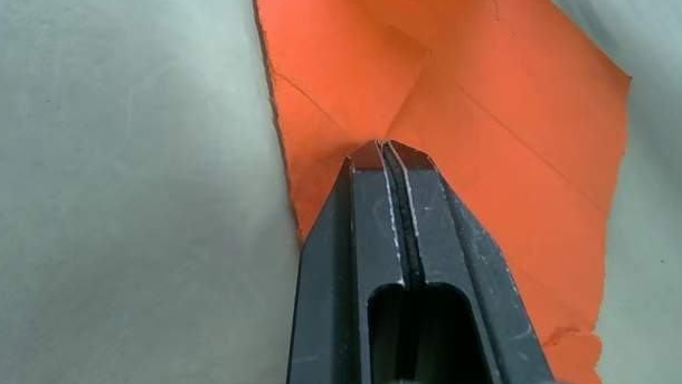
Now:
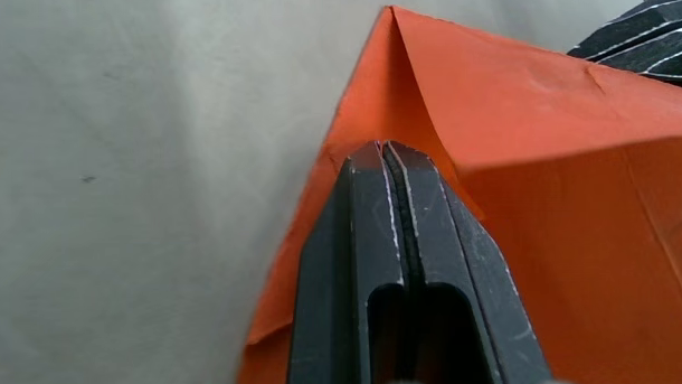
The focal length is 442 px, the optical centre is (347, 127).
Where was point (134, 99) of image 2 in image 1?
out of view
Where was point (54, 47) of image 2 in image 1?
out of view
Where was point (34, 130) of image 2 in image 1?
out of view
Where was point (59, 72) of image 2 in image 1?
out of view
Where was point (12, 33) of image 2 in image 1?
out of view
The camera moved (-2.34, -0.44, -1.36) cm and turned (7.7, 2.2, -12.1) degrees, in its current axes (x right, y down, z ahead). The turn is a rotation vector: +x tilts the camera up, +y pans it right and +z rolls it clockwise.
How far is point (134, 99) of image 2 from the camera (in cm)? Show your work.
In image 1: out of view, so can't triangulate
Depth by eye ≈ 8.1 cm
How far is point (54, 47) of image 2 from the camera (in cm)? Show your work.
In image 1: out of view, so can't triangulate
Depth by eye ≈ 7.6 cm
